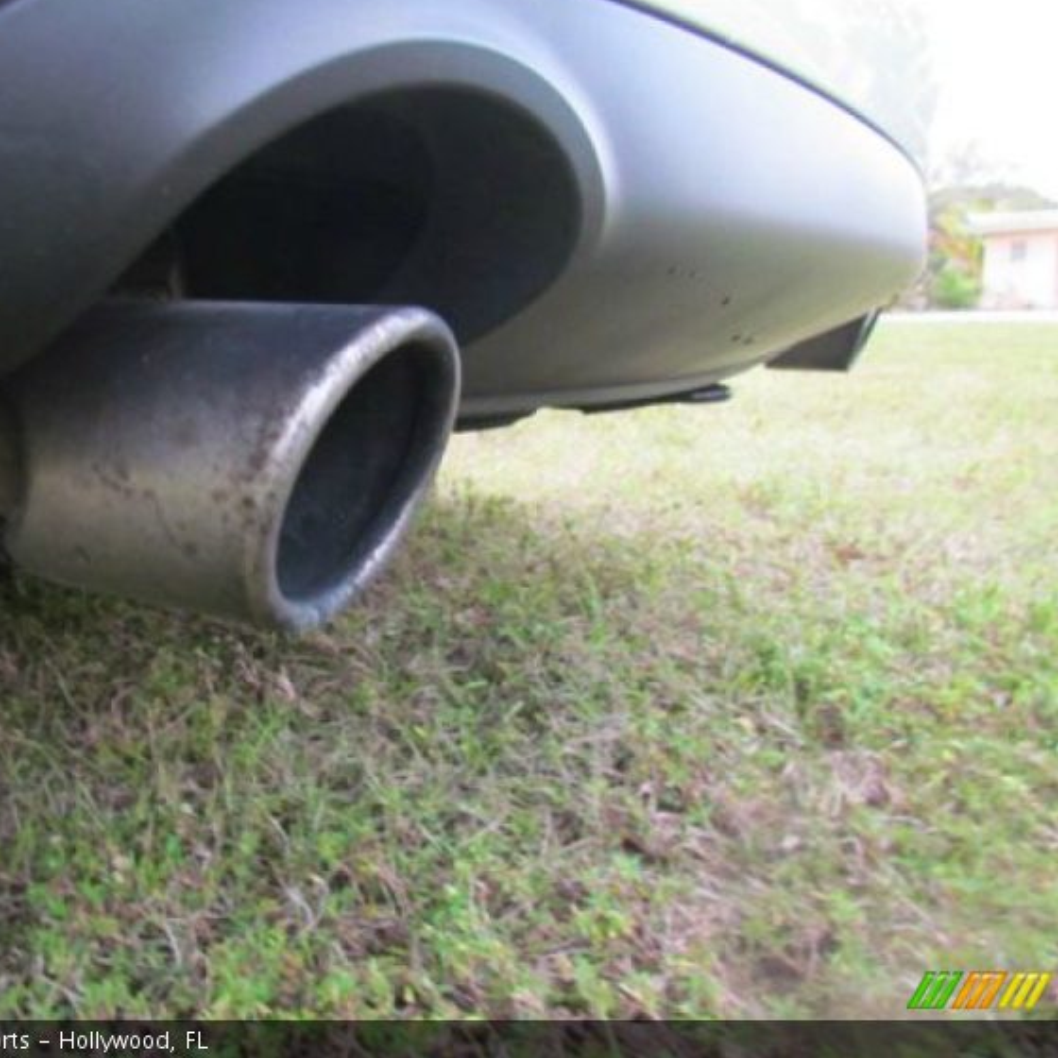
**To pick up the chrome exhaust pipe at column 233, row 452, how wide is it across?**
9 centimeters

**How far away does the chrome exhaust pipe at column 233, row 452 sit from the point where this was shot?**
The chrome exhaust pipe at column 233, row 452 sits about 47 centimeters away.

